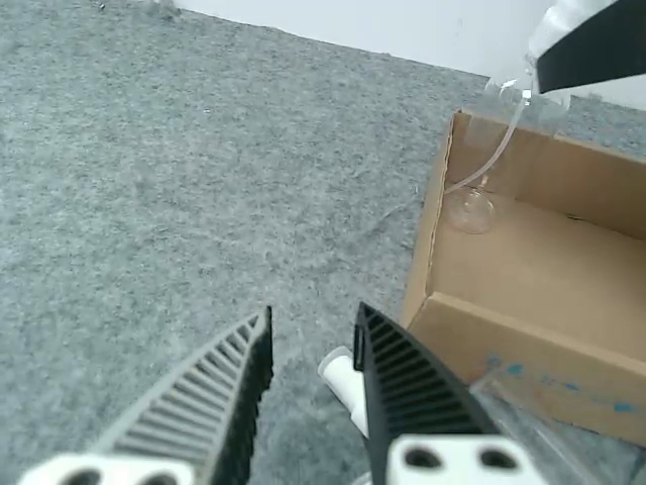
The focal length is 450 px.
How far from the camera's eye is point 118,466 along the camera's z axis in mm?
70

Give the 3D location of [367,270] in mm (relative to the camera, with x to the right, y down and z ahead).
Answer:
(25, 14, 267)

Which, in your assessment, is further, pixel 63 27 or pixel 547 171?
pixel 63 27

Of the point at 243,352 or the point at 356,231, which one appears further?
the point at 356,231

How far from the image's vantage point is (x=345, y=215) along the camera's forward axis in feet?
0.958

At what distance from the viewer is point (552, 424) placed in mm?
224

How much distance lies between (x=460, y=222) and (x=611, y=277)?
0.345ft

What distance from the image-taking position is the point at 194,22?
425mm

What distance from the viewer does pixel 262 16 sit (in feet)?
1.580

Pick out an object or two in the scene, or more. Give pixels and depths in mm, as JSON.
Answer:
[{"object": "box", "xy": [525, 263], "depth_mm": 306}]

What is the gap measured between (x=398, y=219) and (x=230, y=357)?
0.680 ft

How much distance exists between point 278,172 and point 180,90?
11.9cm

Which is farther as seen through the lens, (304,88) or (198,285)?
(304,88)

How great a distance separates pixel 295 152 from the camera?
0.326m

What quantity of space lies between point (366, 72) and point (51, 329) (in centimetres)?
32.0

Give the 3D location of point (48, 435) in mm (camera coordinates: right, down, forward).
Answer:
(-117, 80, 193)

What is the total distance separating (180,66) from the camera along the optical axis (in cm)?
38.0

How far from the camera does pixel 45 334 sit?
0.723 feet
